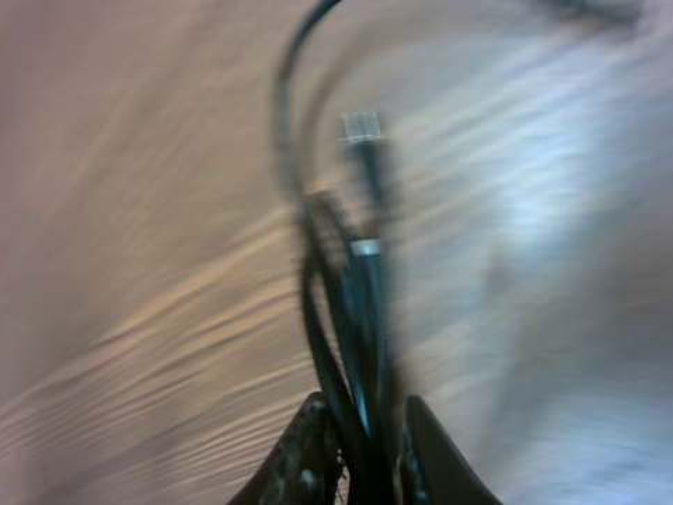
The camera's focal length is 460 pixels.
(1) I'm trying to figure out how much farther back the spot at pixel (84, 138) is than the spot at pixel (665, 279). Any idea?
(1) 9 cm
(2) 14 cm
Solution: (2) 14 cm
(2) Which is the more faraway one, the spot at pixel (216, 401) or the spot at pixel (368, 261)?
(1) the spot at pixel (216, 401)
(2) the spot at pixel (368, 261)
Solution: (1) the spot at pixel (216, 401)
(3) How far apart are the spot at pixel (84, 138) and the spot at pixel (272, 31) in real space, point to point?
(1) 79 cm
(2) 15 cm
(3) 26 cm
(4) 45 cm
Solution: (2) 15 cm
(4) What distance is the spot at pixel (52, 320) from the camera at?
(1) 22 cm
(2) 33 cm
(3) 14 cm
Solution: (2) 33 cm
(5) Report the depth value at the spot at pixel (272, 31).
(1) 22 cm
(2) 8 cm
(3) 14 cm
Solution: (1) 22 cm
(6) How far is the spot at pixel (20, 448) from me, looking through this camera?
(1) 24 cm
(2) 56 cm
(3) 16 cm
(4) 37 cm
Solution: (4) 37 cm
